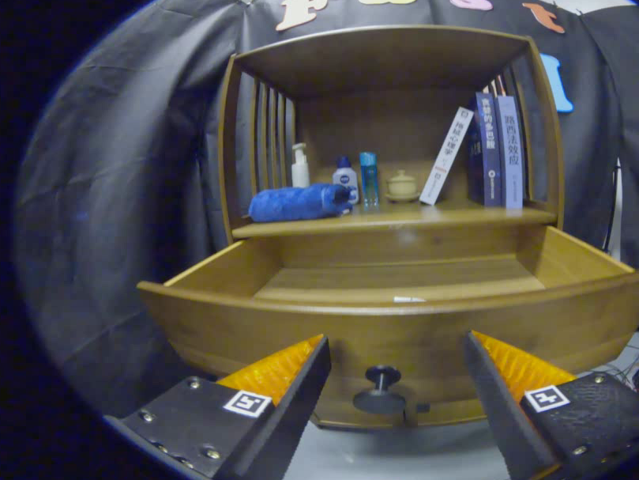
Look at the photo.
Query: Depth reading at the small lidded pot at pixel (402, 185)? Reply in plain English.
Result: Estimated at 56 cm.
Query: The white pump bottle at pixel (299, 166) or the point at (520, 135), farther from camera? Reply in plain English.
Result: My answer is the white pump bottle at pixel (299, 166).
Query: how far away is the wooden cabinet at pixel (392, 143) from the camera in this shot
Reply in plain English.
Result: The camera is 66 cm from the wooden cabinet at pixel (392, 143).
